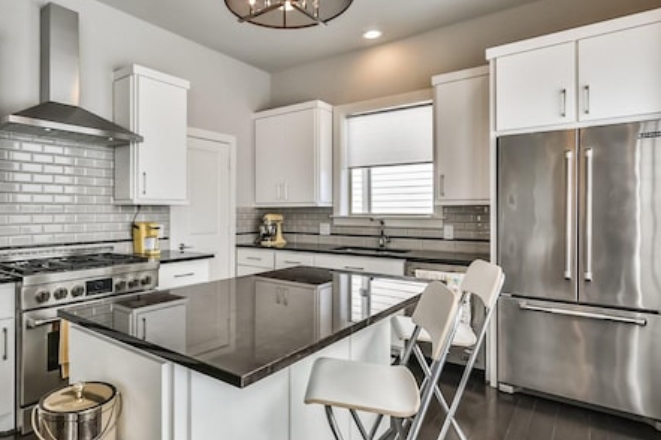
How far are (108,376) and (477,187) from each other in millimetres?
3129

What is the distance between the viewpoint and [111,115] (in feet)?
11.0

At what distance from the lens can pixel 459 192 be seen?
12.3 feet

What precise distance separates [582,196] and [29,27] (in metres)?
3.93

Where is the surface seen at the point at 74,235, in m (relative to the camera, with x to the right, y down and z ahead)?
(-2.00, 0.12, 3.10)

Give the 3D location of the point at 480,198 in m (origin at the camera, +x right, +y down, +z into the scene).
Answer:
(1.21, -0.18, 3.66)

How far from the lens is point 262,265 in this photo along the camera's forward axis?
4484mm

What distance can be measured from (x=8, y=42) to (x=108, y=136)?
88 centimetres

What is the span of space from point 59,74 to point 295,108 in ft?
7.69

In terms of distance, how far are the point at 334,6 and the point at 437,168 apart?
204 cm

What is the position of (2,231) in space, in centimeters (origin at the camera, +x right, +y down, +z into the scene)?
(-224, 8, 265)

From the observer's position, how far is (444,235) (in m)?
4.12

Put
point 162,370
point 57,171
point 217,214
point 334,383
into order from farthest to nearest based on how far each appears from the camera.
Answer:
point 217,214, point 57,171, point 334,383, point 162,370

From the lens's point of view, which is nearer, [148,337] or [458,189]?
[148,337]

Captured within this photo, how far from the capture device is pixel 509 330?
3.18 m

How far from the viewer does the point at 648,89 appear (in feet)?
9.18

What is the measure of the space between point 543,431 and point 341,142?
3058 millimetres

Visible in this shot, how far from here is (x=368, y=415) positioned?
2193mm

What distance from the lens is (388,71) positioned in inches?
175

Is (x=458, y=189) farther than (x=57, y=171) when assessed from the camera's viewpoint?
Yes

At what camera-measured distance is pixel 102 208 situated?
10.9 ft

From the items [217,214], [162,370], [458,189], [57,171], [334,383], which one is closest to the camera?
[162,370]

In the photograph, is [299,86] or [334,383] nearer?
[334,383]
